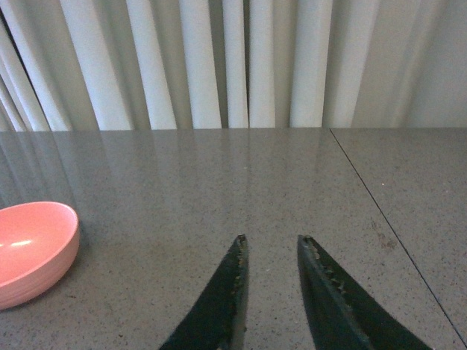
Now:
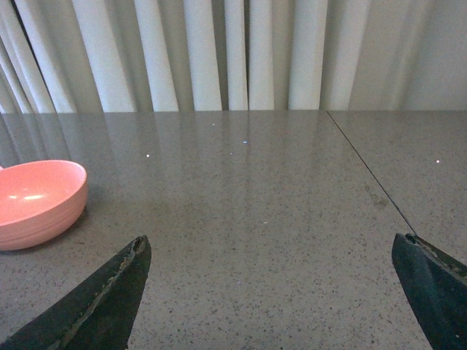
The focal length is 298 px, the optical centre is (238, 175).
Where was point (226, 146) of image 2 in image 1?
[226, 173]
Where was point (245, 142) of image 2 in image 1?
[245, 167]
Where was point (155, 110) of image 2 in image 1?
[152, 127]
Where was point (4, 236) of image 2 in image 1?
out of view
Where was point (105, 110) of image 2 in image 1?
[101, 128]
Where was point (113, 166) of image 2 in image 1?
[107, 197]
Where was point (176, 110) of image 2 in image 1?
[174, 127]
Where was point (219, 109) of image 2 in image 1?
[219, 127]
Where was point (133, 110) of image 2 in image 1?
[129, 127]
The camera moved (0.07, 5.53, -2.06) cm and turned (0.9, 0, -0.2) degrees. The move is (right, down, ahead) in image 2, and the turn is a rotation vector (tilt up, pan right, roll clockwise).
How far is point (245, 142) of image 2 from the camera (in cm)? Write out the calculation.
Match in image 1: (245, 167)
Lens distortion: small
Corrected for the turn = (245, 167) rotated by (-0.9, 0, 0.2) degrees = (245, 172)
Parallax in y = 172 - 142 = 30 px
Pixels from centre = 172 - 175 = -3 px
Depth = (focal length × move down - pixels from centre × move ahead) / parallax = (298 × 5.53 - (-3) × (-2.06)) / 30 = (1647.94 - 6.18) / 30 = 1641.76 / 30 = 54.7 cm
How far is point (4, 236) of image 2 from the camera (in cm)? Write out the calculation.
Match in image 1: out of view, so can't triangulate
Depth by eye ≈ 27.5 cm
